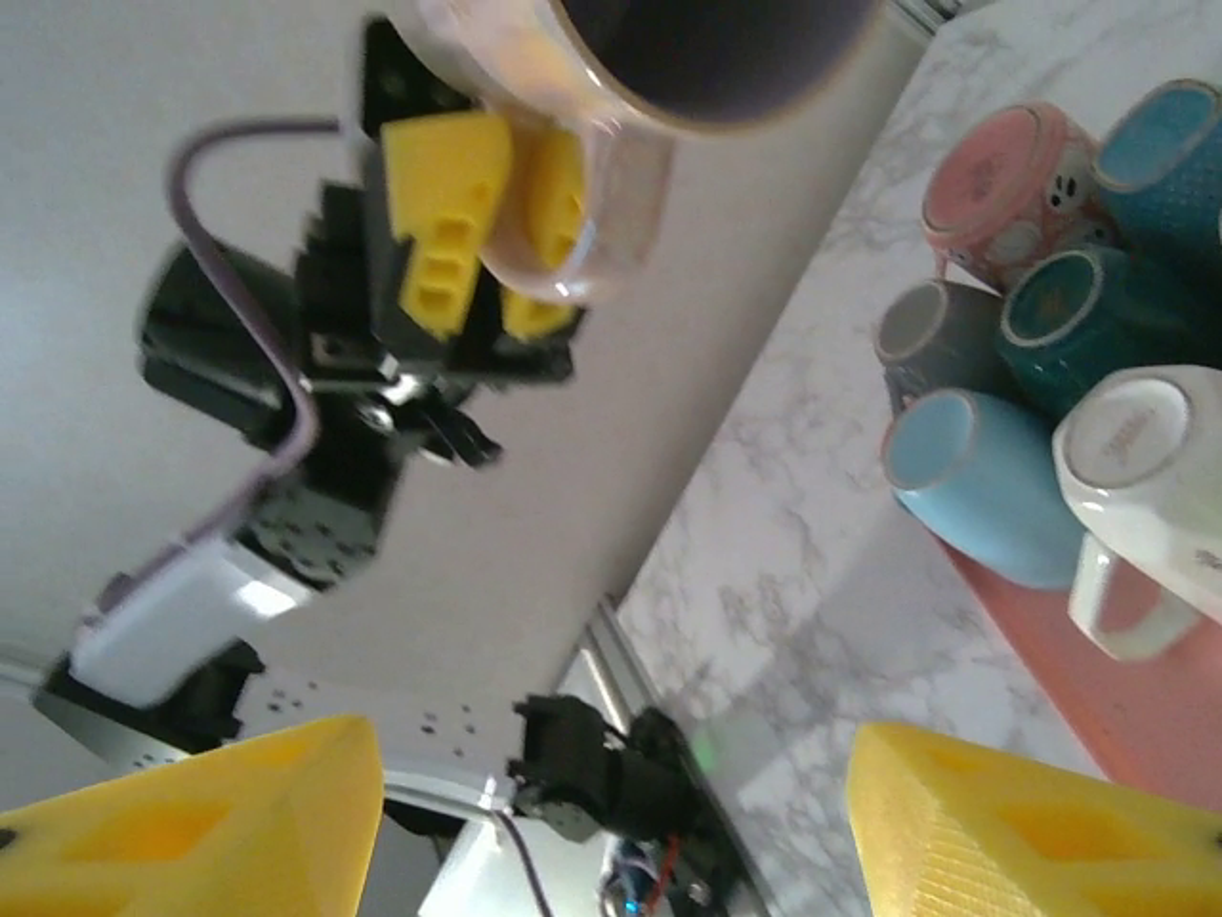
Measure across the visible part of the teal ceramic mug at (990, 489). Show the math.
Physical size ≈ 7.3 cm
Edge pixels: (957, 547), (1034, 415)
Size in the image = √((1034 − 957)² + (547 − 415)²) = 153 px
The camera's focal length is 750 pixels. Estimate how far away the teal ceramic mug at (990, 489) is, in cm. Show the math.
Distance = focal length × physical size / size in the image = 750 × 7.3 / 153 = 35.8 cm
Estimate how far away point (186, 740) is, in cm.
46.1
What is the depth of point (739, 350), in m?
0.846
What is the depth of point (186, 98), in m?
0.632
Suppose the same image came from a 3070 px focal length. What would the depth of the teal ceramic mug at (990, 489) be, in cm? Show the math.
Distance = focal length × physical size / size in the image = 3070 × 7.3 / 153 = 146.5 cm
